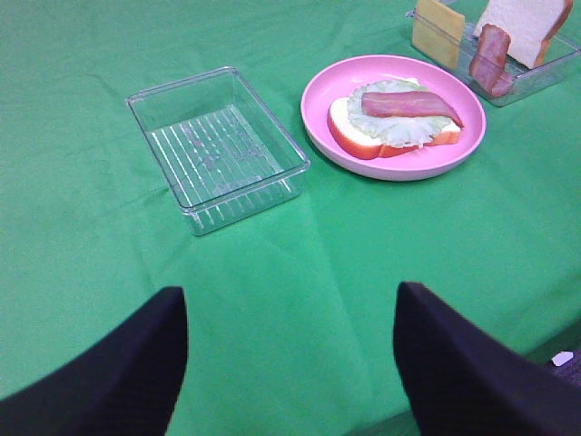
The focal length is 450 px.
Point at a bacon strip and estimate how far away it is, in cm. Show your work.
Position in the image: (412, 104)
Opposite edges: (361, 99), (454, 110)
Span in the image = sqrt((454 - 361)^2 + (110 - 99)^2) = 94 px
Actual span ≈ 11.0 cm
Depth = focal length * actual span / span in the image = 450 * 11.0 / 94 = 52.7 cm
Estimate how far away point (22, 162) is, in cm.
50.3
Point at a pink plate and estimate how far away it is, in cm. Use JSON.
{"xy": [336, 82], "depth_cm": 57.8}
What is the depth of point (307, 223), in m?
0.45
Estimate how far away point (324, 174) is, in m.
0.49
